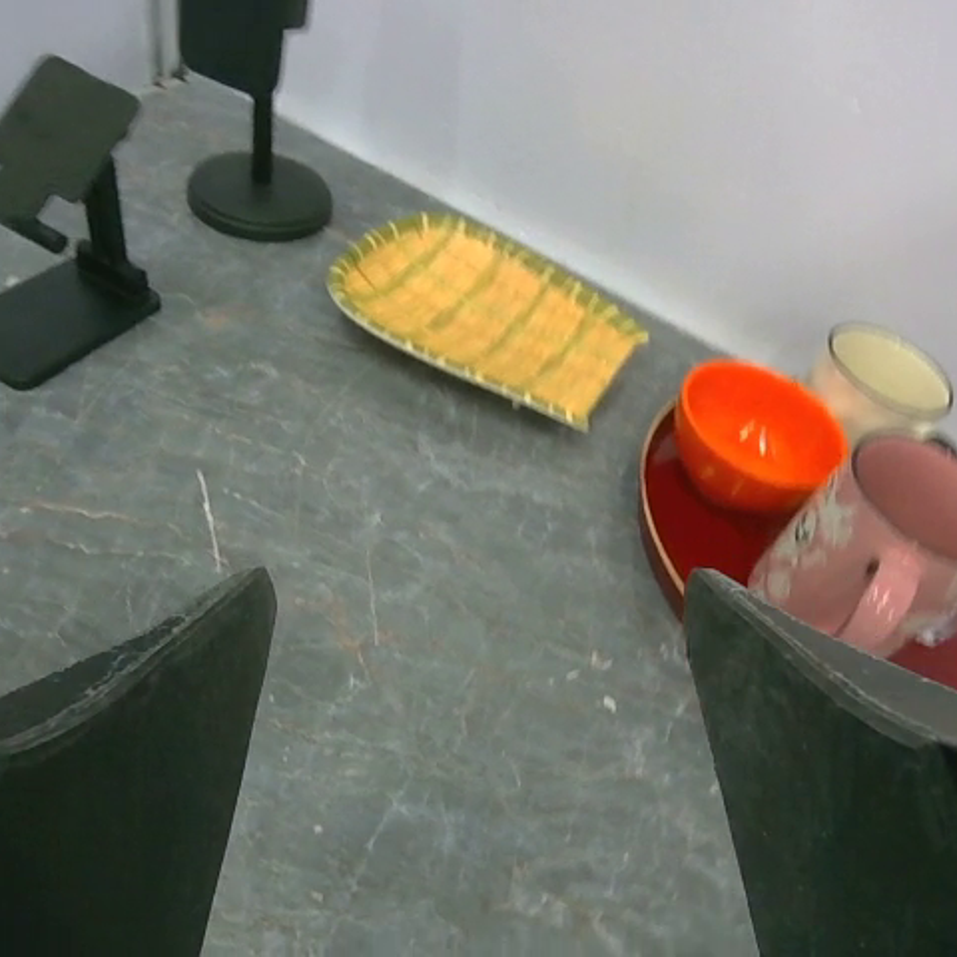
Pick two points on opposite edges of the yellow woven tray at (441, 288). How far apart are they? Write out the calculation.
Actual span ≈ 20.7 cm
Edges: (357, 243), (613, 376)
Apparent span = √((613 - 357)² + (376 - 243)²) = 288 px
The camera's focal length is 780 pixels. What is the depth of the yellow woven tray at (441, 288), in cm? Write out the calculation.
Distance = focal length · actual span / apparent span = 780 · 20.7 / 288 = 56.1 cm
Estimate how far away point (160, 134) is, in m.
0.657
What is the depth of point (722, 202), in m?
0.611
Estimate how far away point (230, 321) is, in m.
0.522
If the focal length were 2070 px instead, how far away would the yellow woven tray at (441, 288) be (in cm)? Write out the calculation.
Distance = focal length · actual span / apparent span = 2070 · 20.7 / 288 = 148.8 cm
